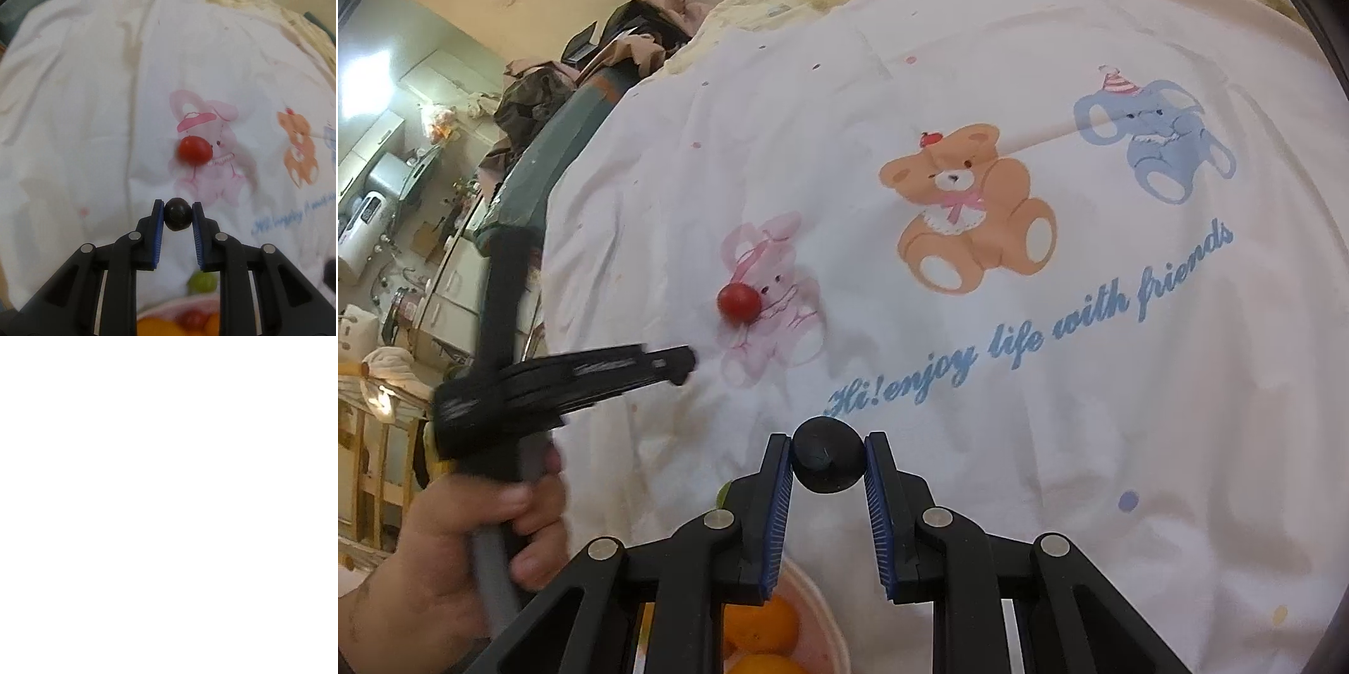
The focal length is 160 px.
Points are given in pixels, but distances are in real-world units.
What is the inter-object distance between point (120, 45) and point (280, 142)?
0.946 feet

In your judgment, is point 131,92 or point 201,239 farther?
point 131,92

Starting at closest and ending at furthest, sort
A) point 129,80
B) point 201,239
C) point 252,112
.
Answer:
point 201,239 → point 129,80 → point 252,112

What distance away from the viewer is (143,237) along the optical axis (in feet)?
0.263

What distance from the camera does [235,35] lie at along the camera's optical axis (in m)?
0.233

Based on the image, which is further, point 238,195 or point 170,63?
point 170,63

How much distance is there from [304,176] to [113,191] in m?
0.279

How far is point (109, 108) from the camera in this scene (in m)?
0.168

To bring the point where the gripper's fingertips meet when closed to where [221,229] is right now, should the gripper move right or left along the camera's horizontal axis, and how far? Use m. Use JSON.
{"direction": "right", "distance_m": 0.053}

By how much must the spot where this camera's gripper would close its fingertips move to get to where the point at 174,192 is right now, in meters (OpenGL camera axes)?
(-0.001, 0.006, -0.041)

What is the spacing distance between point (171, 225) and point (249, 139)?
15.2 centimetres

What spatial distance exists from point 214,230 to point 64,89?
23.6 cm

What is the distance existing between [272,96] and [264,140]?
0.306ft

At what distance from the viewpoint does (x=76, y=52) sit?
178 millimetres

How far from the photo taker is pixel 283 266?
1.88 inches

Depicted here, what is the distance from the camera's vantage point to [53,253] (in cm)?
12.5

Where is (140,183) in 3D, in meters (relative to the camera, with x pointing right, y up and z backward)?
(-0.028, -0.016, -0.163)

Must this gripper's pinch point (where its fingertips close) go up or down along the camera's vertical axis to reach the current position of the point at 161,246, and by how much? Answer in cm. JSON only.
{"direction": "down", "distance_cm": 5.1}

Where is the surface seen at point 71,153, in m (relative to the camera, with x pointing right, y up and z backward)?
(-0.107, 0.015, -0.152)

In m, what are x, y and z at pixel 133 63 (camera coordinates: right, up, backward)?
(-0.049, 0.140, -0.177)

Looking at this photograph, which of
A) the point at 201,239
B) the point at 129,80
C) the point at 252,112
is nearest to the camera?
the point at 201,239

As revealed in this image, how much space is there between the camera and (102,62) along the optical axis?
7.06 inches

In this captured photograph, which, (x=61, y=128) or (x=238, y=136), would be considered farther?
(x=238, y=136)

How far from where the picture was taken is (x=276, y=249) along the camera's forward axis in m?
0.059

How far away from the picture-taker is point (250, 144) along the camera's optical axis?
188 mm

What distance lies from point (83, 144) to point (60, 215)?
8.3 centimetres

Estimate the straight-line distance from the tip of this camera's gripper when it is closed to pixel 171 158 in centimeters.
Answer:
6.5
